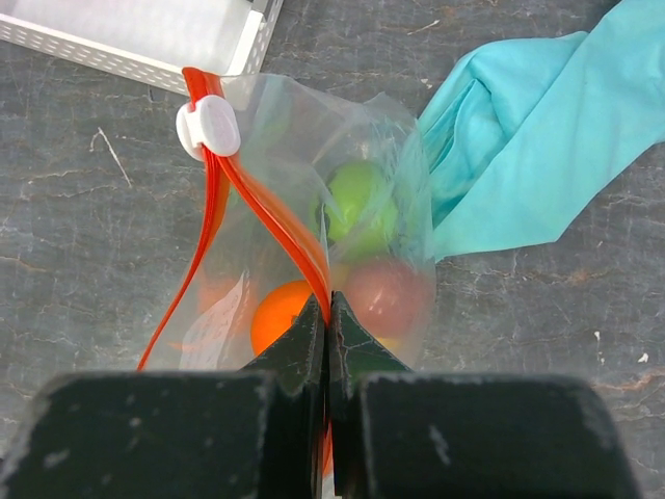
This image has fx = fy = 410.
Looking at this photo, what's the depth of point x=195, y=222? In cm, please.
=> The depth is 39.0 centimetres.
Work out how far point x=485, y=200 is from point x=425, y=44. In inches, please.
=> They're about 6.6 inches apart.
